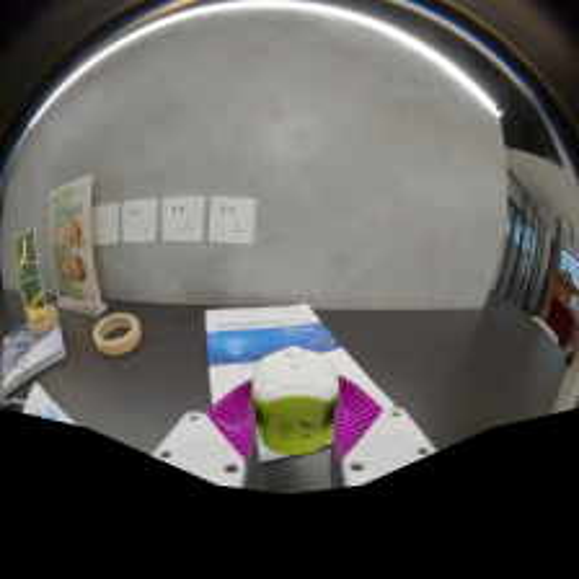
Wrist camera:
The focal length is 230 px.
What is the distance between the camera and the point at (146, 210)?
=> 0.385 m
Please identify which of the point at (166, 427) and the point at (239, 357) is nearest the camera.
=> the point at (166, 427)
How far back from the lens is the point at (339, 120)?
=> 0.371 m
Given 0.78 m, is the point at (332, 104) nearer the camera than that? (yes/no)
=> yes
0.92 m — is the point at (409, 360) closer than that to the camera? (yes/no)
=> yes
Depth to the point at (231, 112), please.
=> 0.335 m
